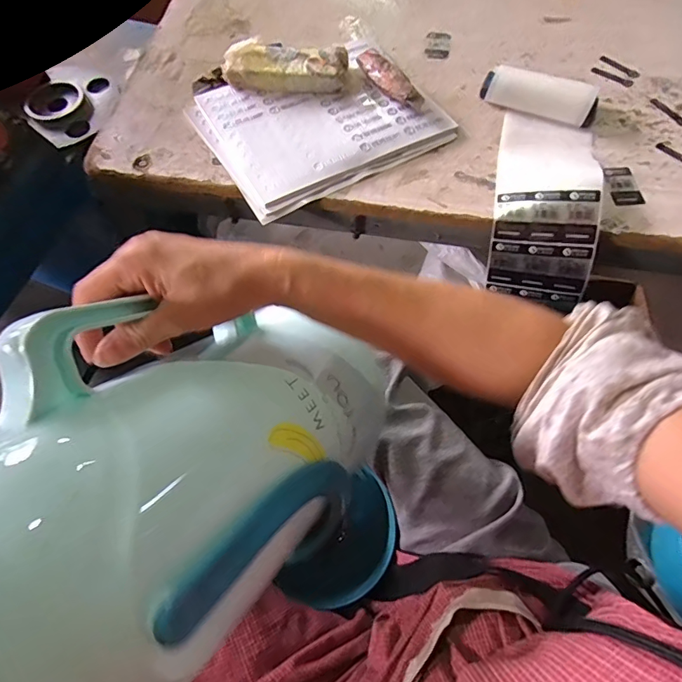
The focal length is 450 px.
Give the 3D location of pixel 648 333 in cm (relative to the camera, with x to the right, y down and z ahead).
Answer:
(18.6, -0.5, 27.4)

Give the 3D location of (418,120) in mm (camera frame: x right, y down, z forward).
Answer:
(92, -260, 535)

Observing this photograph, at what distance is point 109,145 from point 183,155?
0.301 ft

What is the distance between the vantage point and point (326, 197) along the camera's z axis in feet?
1.61

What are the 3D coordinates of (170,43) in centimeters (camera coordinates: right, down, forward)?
(-22.7, -39.6, 60.3)

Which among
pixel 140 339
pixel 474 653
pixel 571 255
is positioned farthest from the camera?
pixel 571 255

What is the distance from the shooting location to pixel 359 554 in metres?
0.49

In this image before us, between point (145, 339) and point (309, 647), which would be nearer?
point (145, 339)

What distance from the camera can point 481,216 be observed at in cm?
48.0

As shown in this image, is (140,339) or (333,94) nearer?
(140,339)

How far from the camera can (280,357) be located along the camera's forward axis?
0.30m

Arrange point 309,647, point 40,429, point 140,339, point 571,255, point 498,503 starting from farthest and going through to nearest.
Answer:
1. point 571,255
2. point 498,503
3. point 309,647
4. point 140,339
5. point 40,429

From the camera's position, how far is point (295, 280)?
0.863 ft

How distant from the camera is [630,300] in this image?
96.3cm

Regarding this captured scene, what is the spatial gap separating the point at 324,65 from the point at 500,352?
444mm

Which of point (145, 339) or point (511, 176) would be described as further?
point (511, 176)

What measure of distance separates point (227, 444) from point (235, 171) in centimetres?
36.8

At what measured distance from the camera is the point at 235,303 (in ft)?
0.86

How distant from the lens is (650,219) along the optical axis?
1.571 ft

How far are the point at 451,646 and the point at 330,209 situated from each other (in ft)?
1.35

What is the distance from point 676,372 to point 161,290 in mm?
275

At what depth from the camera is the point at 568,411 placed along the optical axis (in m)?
0.24

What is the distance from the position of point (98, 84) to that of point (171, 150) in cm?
20.2
